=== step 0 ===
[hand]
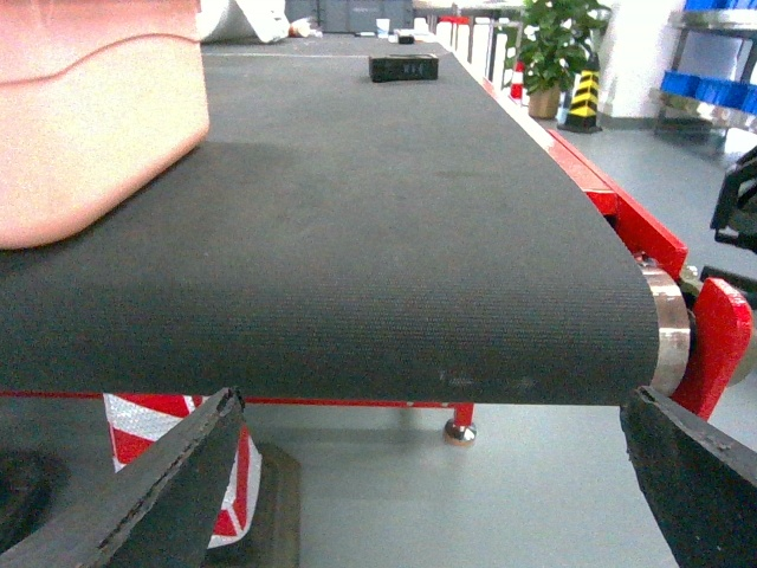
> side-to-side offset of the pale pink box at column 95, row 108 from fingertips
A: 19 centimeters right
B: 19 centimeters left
B
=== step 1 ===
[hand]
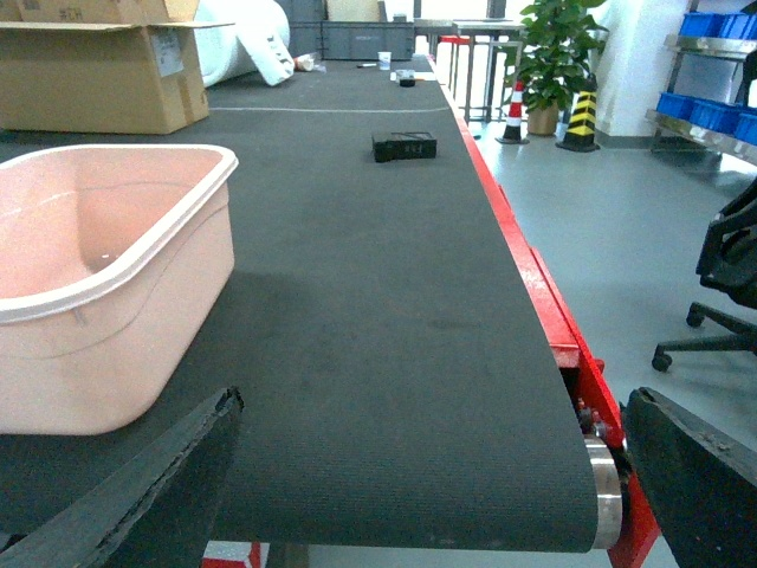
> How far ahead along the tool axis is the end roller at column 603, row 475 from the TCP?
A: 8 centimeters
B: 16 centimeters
B
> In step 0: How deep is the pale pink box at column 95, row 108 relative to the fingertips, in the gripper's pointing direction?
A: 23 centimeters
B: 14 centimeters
A
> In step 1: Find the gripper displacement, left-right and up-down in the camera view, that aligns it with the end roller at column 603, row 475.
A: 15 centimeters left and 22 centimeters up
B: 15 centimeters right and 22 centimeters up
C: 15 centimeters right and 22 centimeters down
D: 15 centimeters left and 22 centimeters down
C
